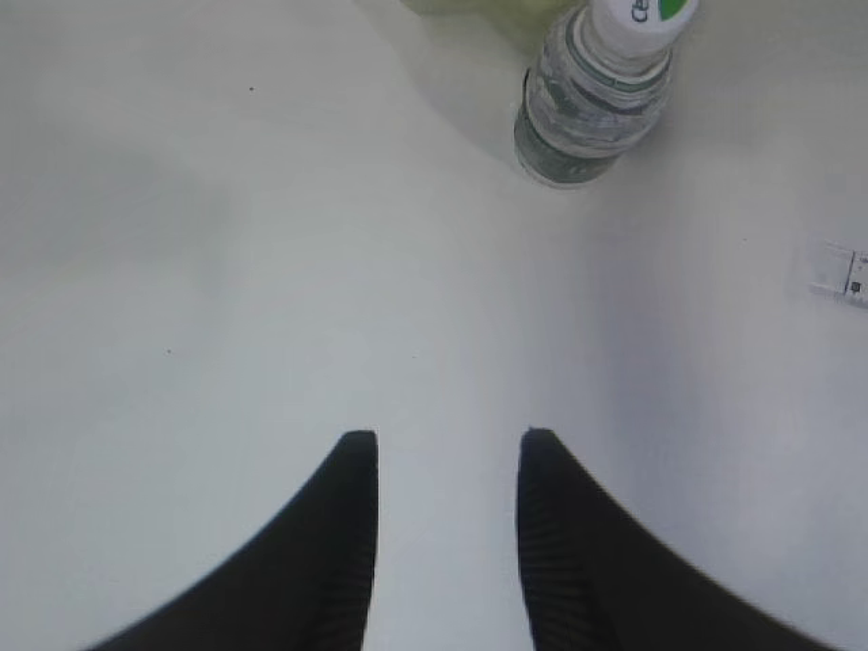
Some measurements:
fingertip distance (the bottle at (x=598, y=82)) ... 187 millimeters
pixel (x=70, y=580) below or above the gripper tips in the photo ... below
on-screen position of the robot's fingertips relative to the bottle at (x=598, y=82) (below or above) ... below
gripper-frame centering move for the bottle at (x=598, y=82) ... right 58 millimeters, up 63 millimeters
